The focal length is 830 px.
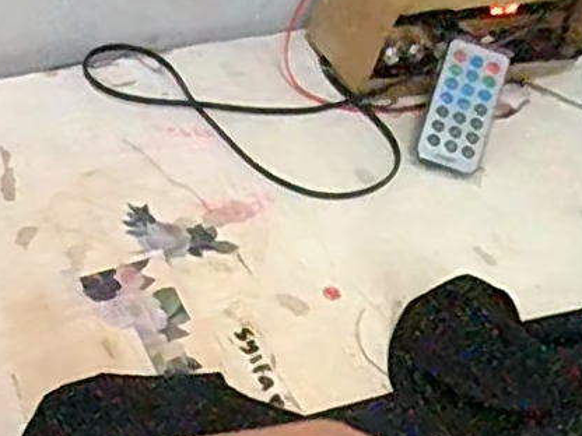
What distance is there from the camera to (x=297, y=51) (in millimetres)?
567

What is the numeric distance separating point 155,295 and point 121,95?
0.152m

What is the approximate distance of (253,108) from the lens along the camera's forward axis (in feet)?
1.736

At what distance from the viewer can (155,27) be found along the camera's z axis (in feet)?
1.788

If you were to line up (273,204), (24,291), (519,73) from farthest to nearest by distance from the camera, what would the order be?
(519,73), (273,204), (24,291)

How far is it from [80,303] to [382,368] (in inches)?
6.09

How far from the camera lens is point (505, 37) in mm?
588

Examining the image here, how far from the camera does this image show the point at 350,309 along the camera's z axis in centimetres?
44.9

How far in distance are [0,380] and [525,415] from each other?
0.249 metres

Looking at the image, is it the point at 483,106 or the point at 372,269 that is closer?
the point at 372,269

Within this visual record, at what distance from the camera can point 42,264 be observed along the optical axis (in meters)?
0.415

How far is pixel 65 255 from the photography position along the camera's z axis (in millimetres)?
423

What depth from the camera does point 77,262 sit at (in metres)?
0.422

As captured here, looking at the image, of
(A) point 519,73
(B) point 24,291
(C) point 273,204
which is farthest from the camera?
(A) point 519,73

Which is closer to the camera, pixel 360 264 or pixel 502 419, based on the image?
pixel 502 419

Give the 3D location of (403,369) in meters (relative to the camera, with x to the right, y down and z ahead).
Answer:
(0.053, 0.074, 0.423)

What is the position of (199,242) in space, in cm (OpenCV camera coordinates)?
(-5.1, 1.3, 45.2)

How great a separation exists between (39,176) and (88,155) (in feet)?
0.106

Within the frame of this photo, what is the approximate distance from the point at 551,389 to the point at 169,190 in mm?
219

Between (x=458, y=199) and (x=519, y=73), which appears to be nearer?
(x=458, y=199)

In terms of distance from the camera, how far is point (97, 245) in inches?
17.00

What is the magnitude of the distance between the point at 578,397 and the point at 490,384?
0.044m

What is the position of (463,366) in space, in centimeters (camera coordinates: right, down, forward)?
(8.1, 7.2, 42.4)
